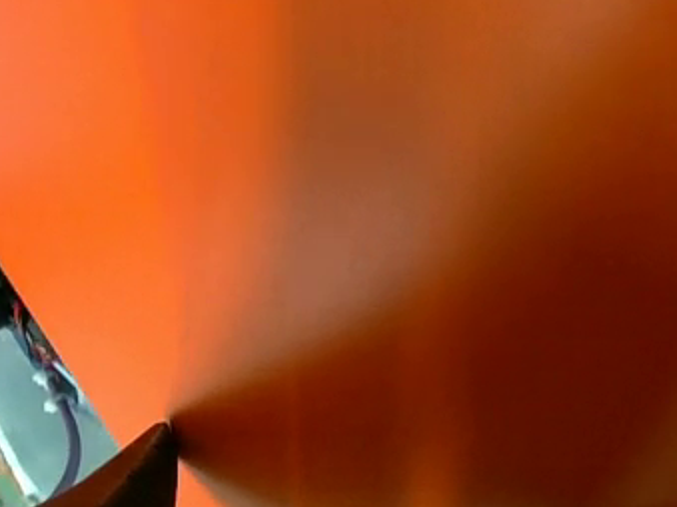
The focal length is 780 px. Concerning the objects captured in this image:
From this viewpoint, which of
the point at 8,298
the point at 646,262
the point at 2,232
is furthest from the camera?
the point at 8,298

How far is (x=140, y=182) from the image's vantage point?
112mm

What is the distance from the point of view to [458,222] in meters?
0.076

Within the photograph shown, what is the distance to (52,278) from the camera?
0.487 feet

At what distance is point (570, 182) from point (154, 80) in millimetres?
57

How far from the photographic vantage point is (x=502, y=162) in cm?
7.0

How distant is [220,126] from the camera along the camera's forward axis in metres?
0.096

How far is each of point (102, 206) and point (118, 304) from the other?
0.73 inches

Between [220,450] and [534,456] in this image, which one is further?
[220,450]

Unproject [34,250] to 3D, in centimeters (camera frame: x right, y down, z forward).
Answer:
(-5.7, 0.0, 14.9)

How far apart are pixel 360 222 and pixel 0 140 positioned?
83 mm

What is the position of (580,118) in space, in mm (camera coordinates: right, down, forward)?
(19, -11, 64)

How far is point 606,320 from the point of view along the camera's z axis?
70 millimetres

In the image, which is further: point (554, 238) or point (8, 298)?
point (8, 298)

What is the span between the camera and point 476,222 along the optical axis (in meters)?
0.075

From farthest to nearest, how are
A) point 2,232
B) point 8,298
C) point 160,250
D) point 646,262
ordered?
point 8,298, point 2,232, point 160,250, point 646,262

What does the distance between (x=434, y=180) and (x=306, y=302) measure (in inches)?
1.11

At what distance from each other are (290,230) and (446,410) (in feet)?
0.092

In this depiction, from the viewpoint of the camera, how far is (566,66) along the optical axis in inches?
2.48

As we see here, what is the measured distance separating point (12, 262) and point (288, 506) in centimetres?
8.0

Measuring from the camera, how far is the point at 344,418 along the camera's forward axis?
102mm

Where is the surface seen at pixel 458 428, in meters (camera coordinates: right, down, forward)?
(0.014, 0.020, 0.089)

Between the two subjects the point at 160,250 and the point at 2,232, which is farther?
the point at 2,232
